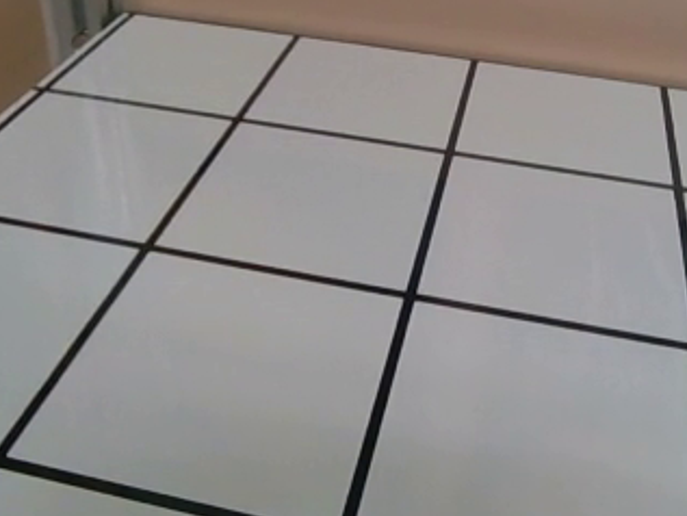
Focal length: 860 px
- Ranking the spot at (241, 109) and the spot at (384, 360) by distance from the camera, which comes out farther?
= spot at (241, 109)
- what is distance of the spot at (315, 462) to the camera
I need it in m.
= 0.250
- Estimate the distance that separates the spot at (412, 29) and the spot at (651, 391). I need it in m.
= 0.288
